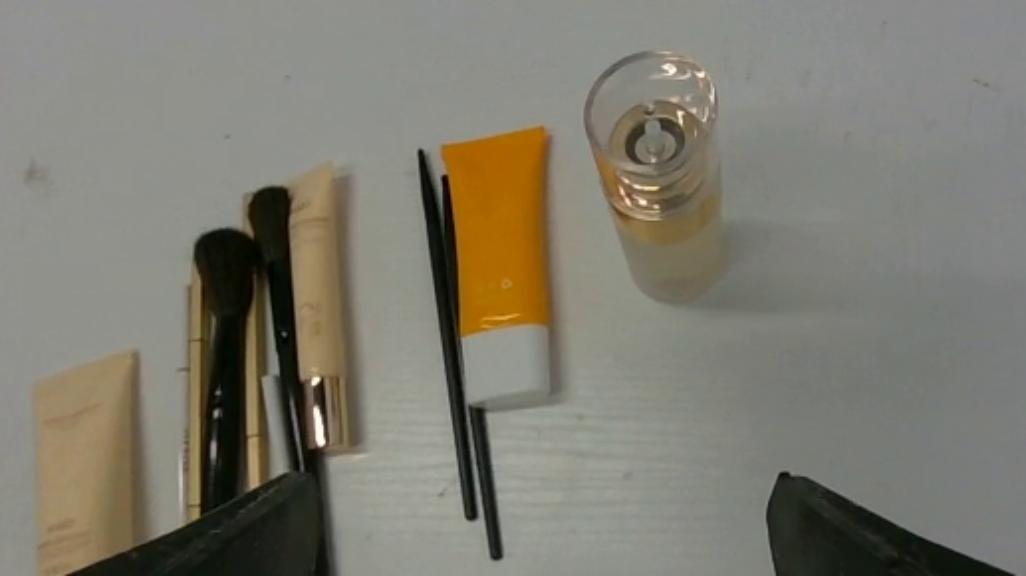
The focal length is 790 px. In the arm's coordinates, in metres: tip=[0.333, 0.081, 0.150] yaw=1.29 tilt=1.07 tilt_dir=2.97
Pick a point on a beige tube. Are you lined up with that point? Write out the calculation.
Beige tube: pixel (84, 406)
Spot straight below the gripper: (624, 518)
Error right in the picture ≈ -0.237 m
Error up in the picture ≈ 0.051 m
Picture right, in the arm's axes = (cos(yaw), sin(yaw)) = (cos(1.29), sin(1.29)) = (0.277, 0.961)
Picture up, in the arm's axes = (-sin(yaw), cos(yaw)) = (-0.961, 0.277)
Move = error right * picture right + error up * picture up = -0.237 * (0.277, 0.961) + 0.051 * (-0.961, 0.277) = (-0.115, -0.214) m
Target = tip + move = (0.333, 0.081) + (-0.115, -0.214) = (0.218, -0.133) m
Distance to move = sqrt((-0.115)^2 + (-0.214)^2) = 0.243 m
Lined up (within 0.02 m)? 0.243 >= 0.02, so no
